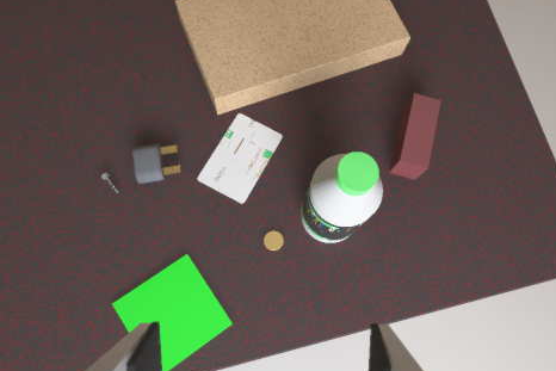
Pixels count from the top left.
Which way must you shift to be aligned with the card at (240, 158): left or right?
Left.
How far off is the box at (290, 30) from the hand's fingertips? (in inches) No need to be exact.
16 in in a straight line.
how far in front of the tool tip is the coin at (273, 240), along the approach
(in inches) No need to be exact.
Estimated 11 in.
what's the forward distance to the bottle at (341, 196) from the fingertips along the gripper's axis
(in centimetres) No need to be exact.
The bottle at (341, 196): 20 cm.
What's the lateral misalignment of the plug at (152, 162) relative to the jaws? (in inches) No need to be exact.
5 in left.
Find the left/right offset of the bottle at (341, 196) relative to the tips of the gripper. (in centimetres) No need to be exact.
4 cm right, roughly.
